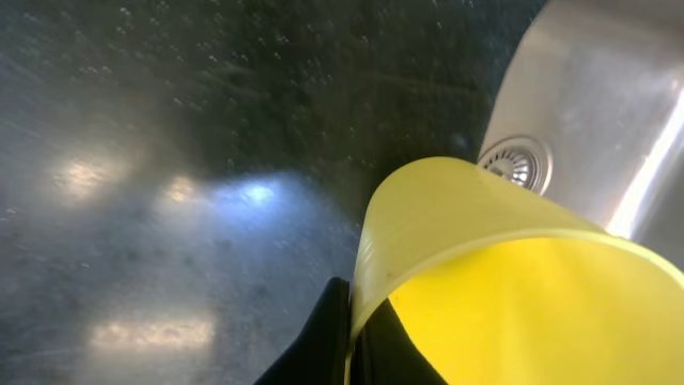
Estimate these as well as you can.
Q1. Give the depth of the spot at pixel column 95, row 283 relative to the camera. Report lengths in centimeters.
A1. 13.3

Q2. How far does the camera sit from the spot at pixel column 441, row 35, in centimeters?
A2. 13.4

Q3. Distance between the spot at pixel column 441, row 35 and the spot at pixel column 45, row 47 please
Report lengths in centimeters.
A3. 13.3

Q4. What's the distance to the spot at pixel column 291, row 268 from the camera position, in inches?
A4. 6.1

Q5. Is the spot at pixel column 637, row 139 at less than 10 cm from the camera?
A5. No.

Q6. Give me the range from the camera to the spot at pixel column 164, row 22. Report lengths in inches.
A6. 4.2

